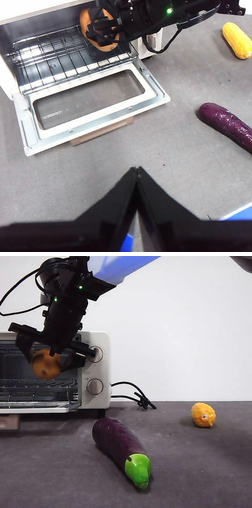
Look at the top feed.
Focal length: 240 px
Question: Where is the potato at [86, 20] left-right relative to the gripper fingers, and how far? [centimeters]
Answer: 9.7 cm to the left

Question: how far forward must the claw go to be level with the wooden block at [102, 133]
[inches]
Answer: 13.7 in

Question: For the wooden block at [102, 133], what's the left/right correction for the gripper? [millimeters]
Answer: 71 mm to the left

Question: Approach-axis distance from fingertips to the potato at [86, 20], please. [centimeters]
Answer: 39.1 cm

